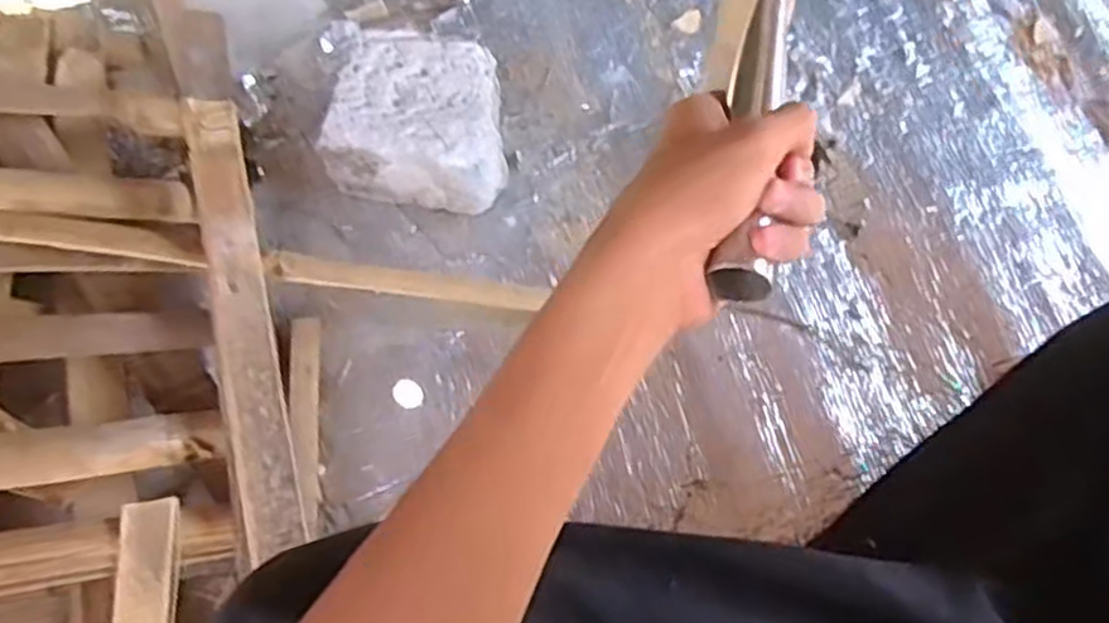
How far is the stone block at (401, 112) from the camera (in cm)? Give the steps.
Edge pixels: (315, 142), (504, 142)
True size ≈ 14.8 cm
Size in the image = 504 − 315 = 189 px
Focal length ≈ 850 px
Distance = focal length × true size / size in the image = 850 × 14.8 / 189 = 66.6 cm
